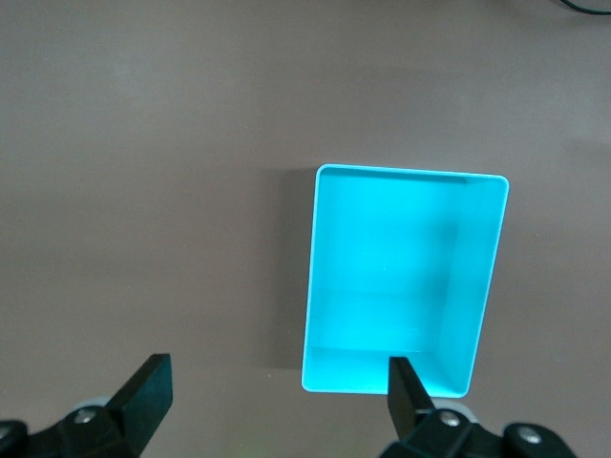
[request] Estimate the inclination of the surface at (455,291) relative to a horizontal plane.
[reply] Around 83 degrees
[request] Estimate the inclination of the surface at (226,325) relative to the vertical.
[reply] Around 90 degrees
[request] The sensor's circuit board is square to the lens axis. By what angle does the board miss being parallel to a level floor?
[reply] Around 13 degrees
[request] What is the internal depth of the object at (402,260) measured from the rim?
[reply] Around 9.3 cm
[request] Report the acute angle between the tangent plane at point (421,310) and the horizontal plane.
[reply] Around 1 degree
